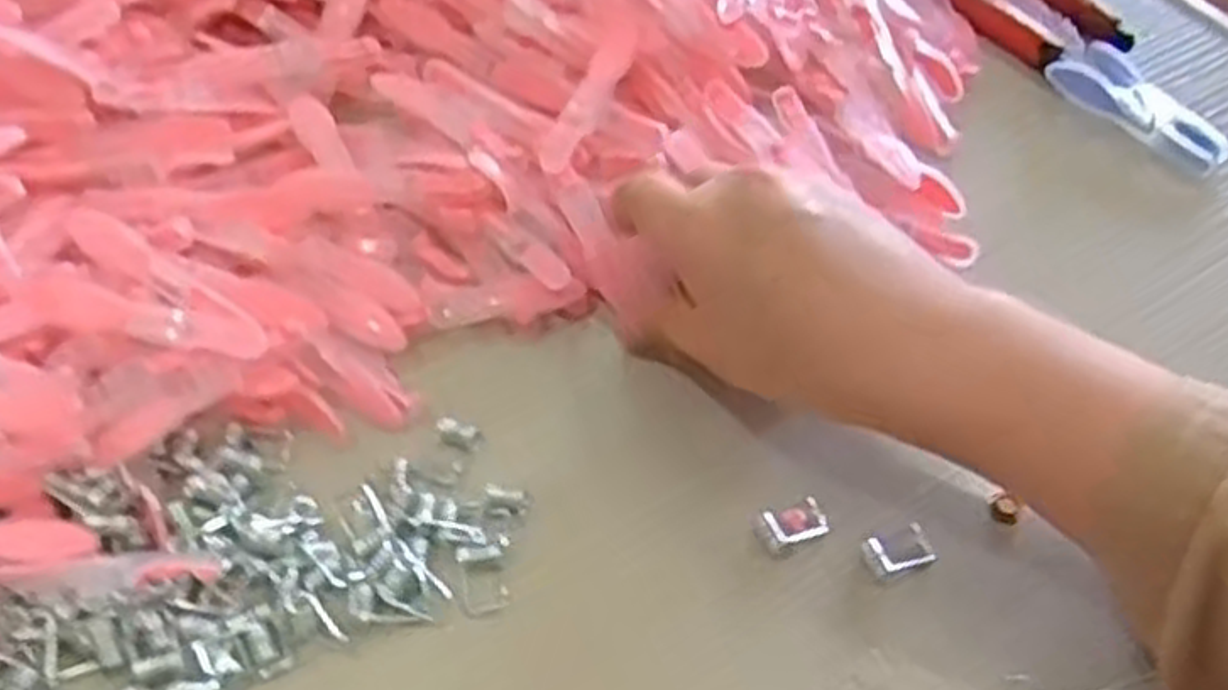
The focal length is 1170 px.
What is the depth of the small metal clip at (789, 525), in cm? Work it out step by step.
Endpoints: (759, 537), (824, 513)
Actual size ≈ 2.2 cm
Size in the image = √((824 - 759)² + (537 - 513)²) = 69 px
Depth = focal length · actual size / size in the image = 1170 · 2.2 / 69 = 37.3 cm
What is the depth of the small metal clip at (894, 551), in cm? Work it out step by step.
Endpoints: (865, 561), (931, 543)
Actual size ≈ 2.2 cm
Size in the image = √((931 - 865)² + (561 - 543)²) = 68 px
Depth = focal length · actual size / size in the image = 1170 · 2.2 / 68 = 37.9 cm
